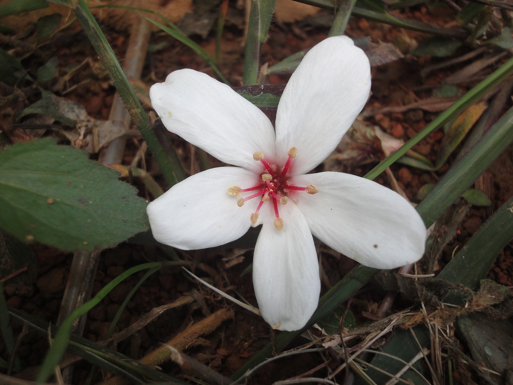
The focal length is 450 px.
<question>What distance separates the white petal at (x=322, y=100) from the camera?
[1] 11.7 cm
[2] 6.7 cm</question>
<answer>[2]</answer>
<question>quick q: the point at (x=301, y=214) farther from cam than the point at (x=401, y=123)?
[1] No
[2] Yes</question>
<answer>[1]</answer>
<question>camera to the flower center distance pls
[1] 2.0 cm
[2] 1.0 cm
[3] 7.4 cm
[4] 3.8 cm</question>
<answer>[3]</answer>
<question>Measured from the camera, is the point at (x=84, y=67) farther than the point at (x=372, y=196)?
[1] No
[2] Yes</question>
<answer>[2]</answer>
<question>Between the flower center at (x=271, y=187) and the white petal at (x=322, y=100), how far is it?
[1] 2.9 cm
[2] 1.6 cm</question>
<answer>[2]</answer>
